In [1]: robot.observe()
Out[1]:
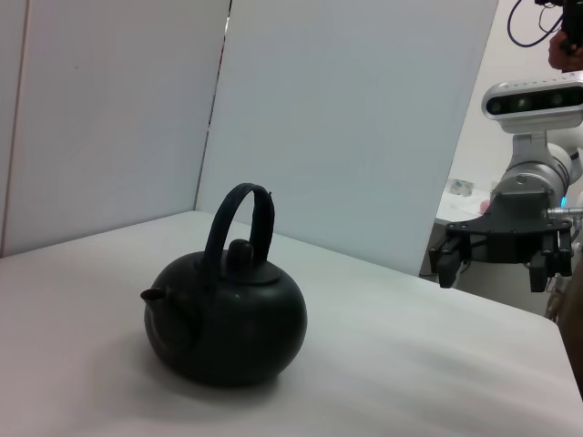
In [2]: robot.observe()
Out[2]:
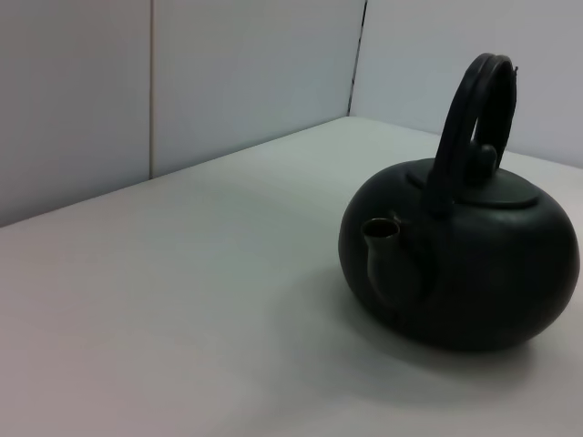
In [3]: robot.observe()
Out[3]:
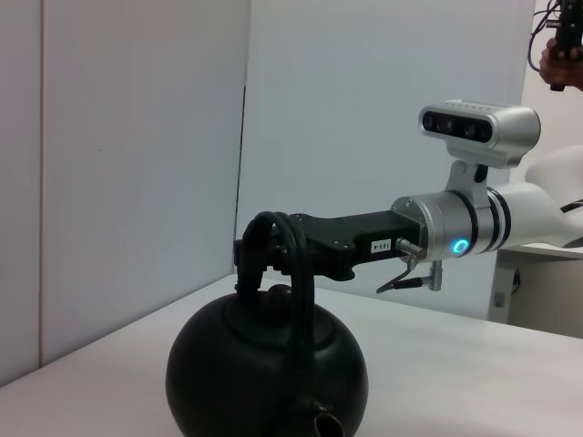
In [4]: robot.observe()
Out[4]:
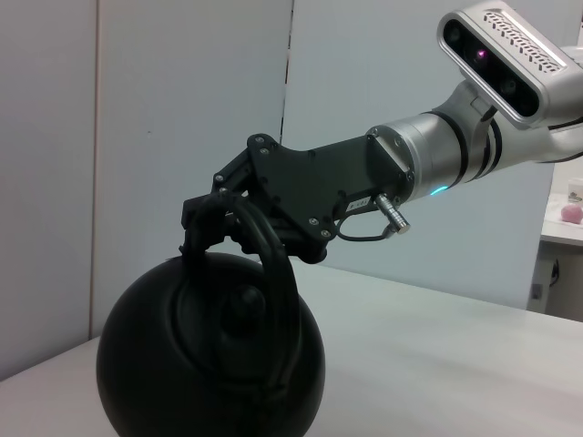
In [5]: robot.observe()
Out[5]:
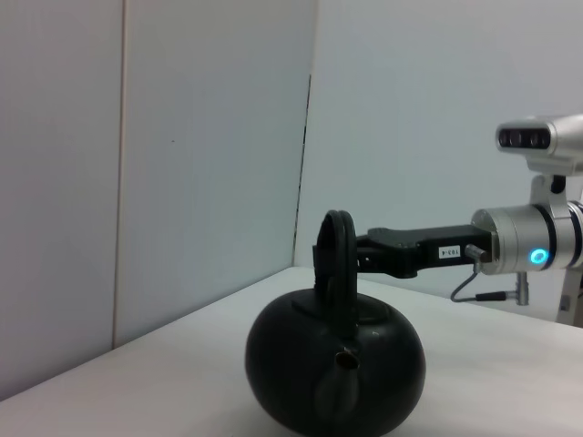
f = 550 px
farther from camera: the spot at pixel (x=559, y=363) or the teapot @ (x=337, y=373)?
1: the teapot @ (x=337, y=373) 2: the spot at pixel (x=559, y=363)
2

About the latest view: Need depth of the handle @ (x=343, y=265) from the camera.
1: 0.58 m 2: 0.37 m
2

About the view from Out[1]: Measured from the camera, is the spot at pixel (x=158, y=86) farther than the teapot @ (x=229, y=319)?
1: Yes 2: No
1

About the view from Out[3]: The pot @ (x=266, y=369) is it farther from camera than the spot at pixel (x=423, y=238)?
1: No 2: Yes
1

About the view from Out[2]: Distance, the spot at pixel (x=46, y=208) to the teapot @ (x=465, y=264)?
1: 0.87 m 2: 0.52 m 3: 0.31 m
3

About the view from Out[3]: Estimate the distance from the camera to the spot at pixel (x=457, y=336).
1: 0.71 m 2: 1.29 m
1

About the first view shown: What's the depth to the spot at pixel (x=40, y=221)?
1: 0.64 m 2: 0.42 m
1

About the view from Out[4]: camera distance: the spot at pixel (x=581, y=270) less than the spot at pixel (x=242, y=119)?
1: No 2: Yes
1

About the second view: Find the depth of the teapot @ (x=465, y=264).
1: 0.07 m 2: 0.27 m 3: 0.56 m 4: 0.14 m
2

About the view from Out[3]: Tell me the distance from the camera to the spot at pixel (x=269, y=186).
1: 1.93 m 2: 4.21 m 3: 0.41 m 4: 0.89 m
4

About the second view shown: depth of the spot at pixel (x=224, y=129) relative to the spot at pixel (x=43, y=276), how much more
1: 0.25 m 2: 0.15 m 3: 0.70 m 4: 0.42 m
1

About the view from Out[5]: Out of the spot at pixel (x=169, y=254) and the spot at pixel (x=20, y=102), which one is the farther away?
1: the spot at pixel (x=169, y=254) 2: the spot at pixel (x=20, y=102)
1

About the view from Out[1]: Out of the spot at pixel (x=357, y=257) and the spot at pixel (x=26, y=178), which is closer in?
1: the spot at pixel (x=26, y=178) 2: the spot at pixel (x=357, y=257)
1

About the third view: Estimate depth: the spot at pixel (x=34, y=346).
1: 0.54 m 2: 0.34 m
1

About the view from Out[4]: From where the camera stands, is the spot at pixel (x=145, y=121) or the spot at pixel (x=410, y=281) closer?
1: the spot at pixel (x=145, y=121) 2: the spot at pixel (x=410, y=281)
1

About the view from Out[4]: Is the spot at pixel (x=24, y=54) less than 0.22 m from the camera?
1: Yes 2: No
2

